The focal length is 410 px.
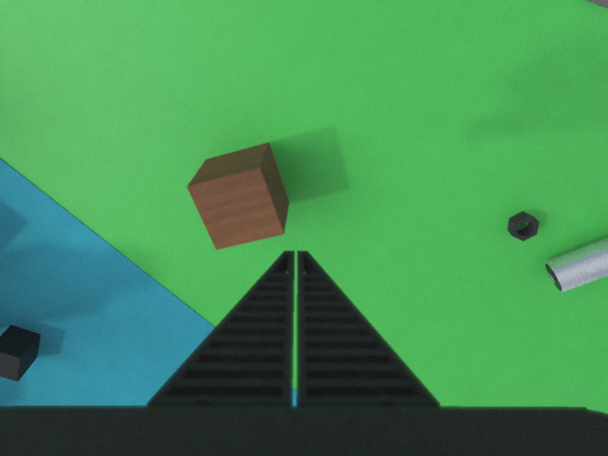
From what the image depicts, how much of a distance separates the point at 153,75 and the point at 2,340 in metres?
0.20

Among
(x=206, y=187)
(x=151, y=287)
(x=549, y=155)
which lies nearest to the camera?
(x=206, y=187)

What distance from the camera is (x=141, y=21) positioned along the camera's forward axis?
182 mm

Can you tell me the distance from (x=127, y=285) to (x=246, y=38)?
16.2 cm

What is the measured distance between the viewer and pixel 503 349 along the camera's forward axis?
0.27m

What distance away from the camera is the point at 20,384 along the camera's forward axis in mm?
305

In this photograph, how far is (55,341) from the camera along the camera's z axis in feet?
0.92

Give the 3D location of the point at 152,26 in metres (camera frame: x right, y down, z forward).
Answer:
(-0.067, -0.089, 0.183)

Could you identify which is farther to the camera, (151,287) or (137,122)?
(151,287)

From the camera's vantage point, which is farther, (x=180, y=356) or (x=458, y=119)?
(x=180, y=356)

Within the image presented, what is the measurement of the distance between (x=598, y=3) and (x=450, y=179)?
0.301 feet

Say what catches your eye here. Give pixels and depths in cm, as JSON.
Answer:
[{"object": "cube", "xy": [240, 197], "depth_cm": 18.5}, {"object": "nut", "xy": [525, 231], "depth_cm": 22.3}, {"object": "block", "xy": [17, 351], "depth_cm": 26.2}]

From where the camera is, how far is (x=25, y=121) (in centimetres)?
20.7

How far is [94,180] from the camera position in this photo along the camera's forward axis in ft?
0.73

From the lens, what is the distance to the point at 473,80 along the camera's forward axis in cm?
18.9

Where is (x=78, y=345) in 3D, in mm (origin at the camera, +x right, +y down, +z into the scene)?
(-154, 80, 283)

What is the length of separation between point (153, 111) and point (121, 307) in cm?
13.1

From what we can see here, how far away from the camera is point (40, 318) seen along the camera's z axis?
0.892 feet
